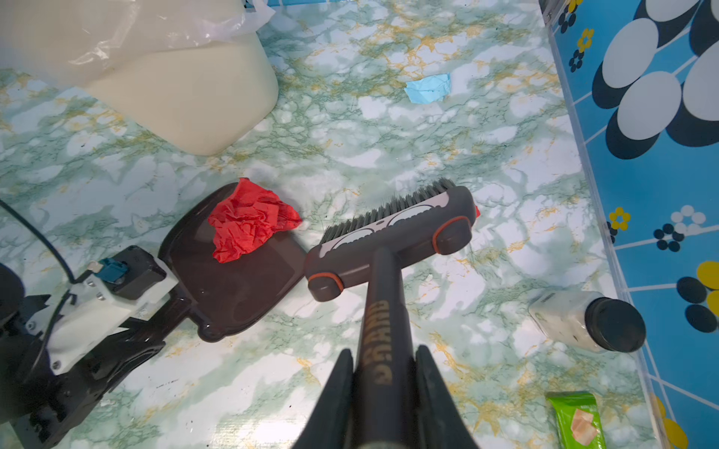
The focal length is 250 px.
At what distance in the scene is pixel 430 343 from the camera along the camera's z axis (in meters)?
0.317

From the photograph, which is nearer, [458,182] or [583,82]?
[458,182]

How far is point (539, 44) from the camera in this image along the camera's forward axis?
0.431 m

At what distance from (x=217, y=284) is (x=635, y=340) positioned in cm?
44.1

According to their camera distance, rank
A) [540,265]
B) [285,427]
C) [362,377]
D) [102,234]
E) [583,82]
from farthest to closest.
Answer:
[583,82], [102,234], [540,265], [285,427], [362,377]

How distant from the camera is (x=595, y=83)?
411 millimetres

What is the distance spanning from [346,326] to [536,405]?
0.240m

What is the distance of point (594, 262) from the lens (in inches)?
13.28

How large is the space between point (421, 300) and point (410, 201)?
0.188 meters

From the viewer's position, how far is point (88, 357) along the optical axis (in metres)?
0.210

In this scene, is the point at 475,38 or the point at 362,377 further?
the point at 475,38

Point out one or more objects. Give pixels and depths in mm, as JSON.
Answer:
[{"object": "white bracket", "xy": [88, 307], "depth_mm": 194}]

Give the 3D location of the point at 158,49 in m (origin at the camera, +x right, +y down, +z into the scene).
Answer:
(-0.204, -0.144, 0.231)

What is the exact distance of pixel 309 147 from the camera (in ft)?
1.288

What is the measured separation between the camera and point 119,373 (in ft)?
0.802

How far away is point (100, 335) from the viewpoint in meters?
0.206

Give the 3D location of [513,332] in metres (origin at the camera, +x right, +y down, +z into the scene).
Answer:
(0.168, 0.136, 0.318)

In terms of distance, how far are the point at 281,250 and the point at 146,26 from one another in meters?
0.240
